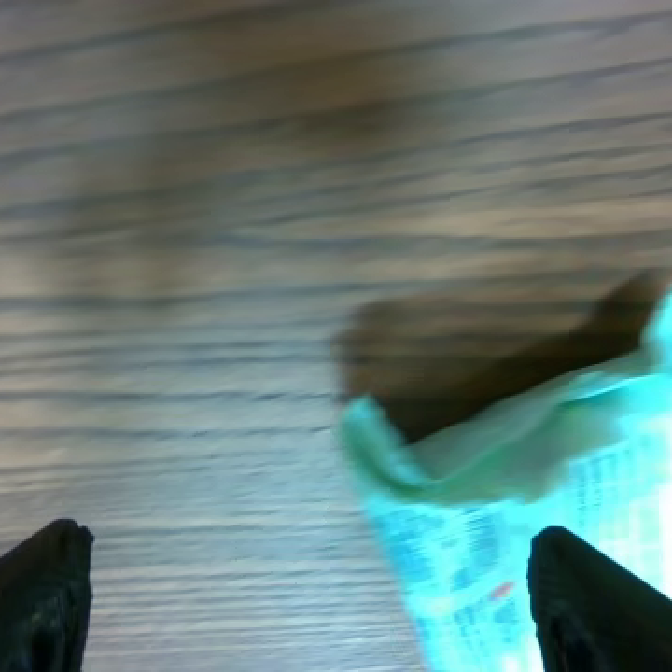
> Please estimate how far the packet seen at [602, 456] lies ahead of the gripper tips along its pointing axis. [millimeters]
Roughly 18 millimeters ahead of the tips.
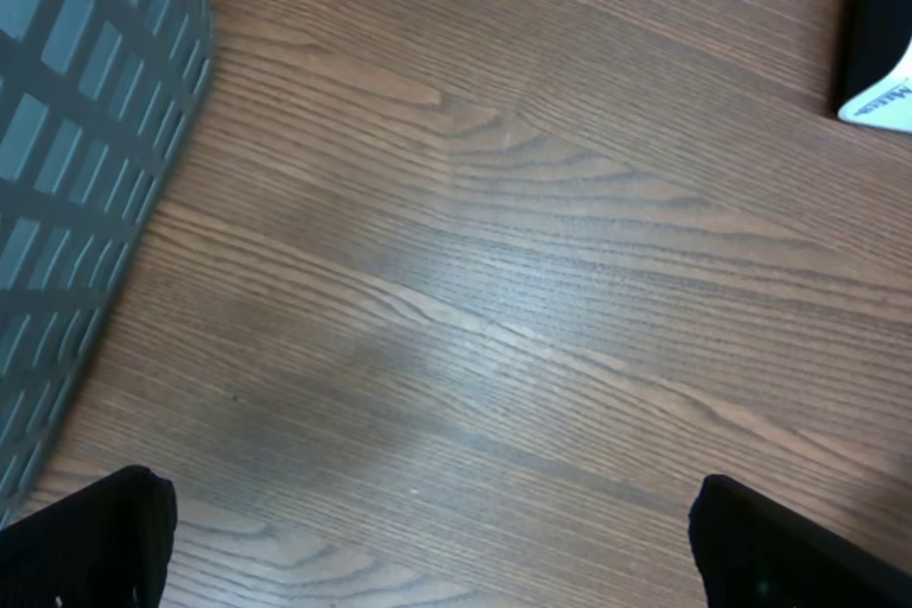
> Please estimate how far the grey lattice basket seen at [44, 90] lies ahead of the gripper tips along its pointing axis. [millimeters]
Roughly 108 millimeters ahead of the tips.
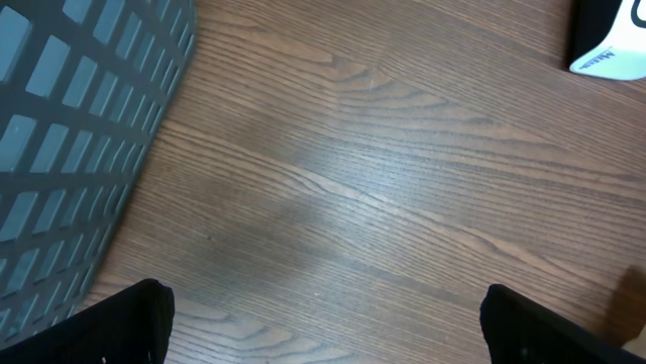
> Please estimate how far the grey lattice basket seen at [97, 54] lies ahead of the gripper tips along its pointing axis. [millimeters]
Roughly 110 millimeters ahead of the tips.
